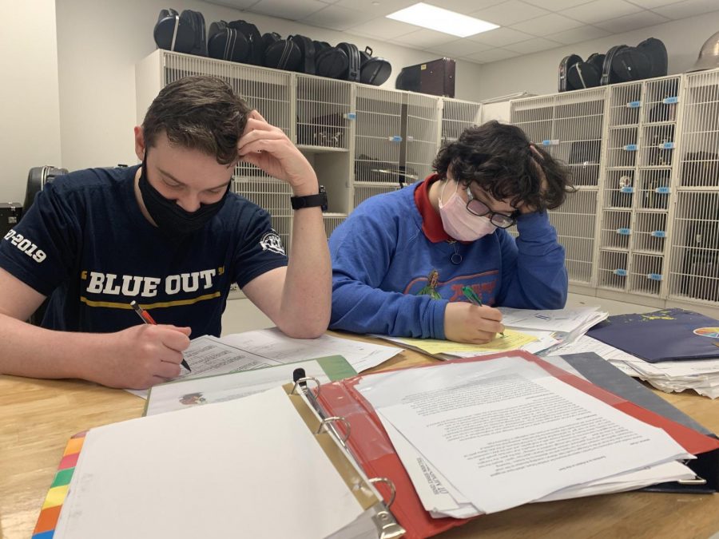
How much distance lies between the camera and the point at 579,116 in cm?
462

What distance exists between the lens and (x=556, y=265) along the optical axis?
141 cm

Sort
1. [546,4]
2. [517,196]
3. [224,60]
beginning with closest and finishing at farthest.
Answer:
[517,196] < [224,60] < [546,4]

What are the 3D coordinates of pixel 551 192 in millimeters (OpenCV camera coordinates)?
(489, -197, 1315)

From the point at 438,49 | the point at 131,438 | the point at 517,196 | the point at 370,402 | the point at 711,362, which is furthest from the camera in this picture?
the point at 438,49

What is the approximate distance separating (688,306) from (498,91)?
10.9ft

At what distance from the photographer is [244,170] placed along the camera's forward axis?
12.2 ft

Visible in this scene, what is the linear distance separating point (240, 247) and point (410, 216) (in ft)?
1.46

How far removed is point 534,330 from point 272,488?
0.82 metres

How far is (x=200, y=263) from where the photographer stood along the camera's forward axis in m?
1.17

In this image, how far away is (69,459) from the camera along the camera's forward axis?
0.51 m

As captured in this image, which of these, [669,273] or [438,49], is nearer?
[669,273]

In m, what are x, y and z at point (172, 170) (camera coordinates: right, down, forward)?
(-0.34, -0.18, 0.94)

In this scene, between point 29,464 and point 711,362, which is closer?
point 29,464

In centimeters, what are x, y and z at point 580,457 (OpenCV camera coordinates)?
(21, 18, 50)

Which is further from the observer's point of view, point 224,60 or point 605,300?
point 605,300

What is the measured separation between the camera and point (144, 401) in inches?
28.6

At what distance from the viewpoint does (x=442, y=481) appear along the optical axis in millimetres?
468

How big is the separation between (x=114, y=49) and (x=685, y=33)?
4.75m

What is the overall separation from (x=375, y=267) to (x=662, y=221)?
3.79 meters

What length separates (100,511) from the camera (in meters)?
0.41

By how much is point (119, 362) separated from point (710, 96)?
4546 mm

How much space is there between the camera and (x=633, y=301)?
14.3ft
